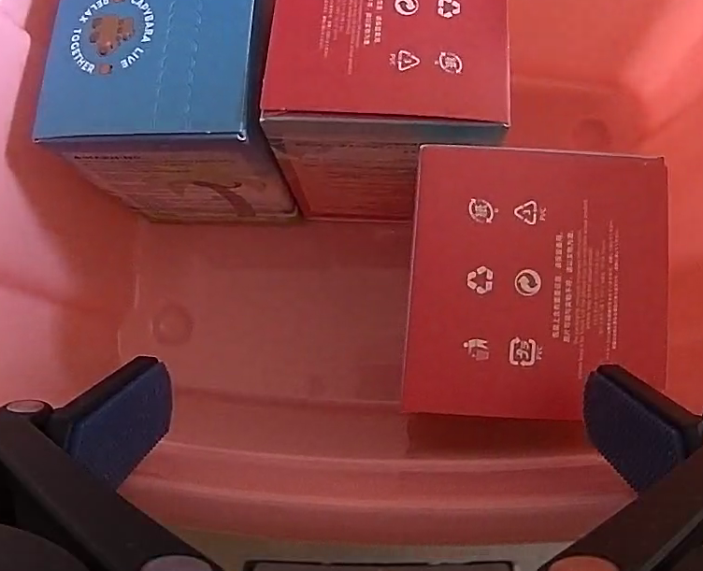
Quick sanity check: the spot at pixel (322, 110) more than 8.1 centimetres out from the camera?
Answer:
yes
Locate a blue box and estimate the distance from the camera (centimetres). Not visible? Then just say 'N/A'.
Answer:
(158, 41), 19.4 centimetres
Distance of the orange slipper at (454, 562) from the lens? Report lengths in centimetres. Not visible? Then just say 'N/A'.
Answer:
N/A
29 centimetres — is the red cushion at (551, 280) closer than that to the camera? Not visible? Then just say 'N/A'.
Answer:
N/A
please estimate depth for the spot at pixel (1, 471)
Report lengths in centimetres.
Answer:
8.3 centimetres
